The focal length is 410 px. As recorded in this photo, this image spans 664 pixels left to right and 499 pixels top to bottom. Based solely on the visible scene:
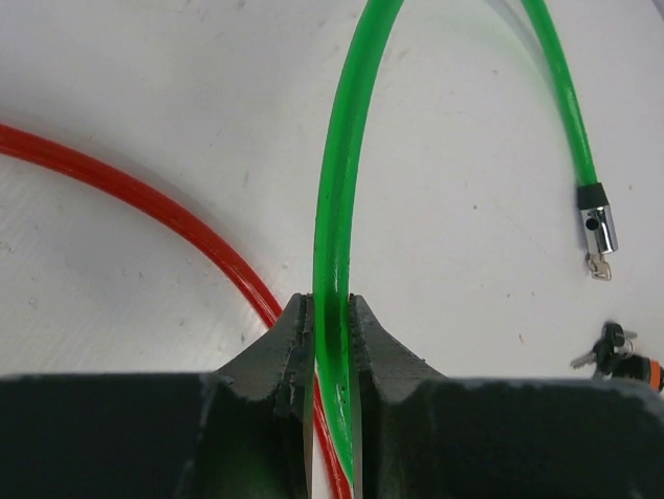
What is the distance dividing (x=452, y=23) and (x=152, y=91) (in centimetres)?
20.4

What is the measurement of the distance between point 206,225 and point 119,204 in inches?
1.70

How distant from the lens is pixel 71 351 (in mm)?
201

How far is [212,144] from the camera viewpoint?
221mm

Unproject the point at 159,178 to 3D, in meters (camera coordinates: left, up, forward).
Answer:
(0.089, 0.036, 0.212)

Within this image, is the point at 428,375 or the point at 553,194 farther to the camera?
the point at 553,194

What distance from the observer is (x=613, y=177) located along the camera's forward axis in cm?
36.5

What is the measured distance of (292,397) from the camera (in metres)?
0.069

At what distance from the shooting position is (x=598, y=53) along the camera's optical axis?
346 millimetres

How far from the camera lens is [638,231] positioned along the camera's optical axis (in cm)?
38.7

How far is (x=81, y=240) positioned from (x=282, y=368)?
0.166m

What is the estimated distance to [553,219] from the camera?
0.336m

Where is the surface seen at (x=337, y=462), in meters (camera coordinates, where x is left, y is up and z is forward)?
(-0.004, -0.135, 0.258)

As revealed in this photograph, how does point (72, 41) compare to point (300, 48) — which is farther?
point (300, 48)

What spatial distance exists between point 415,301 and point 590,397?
10.06 inches

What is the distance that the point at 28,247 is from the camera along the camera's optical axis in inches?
7.50

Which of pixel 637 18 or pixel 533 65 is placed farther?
pixel 637 18
